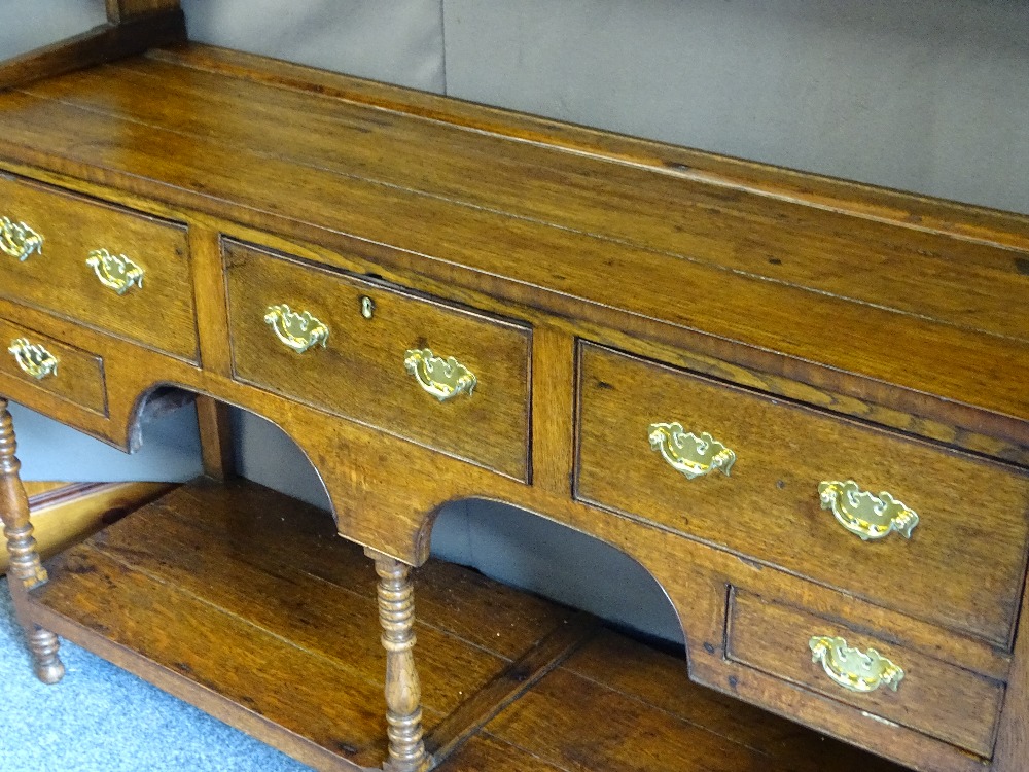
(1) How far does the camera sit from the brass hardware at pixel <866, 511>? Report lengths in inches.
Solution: 79.7 in
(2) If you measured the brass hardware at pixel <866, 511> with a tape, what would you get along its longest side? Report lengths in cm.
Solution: 10.0 cm
